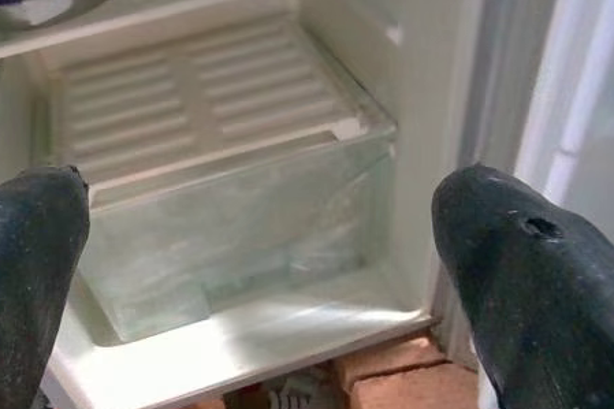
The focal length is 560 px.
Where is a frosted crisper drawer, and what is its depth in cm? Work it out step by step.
Location: (294, 220)
Edge pixels: (85, 281), (385, 198)
Size in pixels = sqrt((385 - 85)^2 + (281 - 198)^2) = 311 px
True size ≈ 36.0 cm
Depth = focal length * true size / size in pixels = 560 * 36.0 / 311 = 64.8 cm
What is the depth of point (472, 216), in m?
0.09
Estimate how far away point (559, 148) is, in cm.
32.5
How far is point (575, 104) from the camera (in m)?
0.30
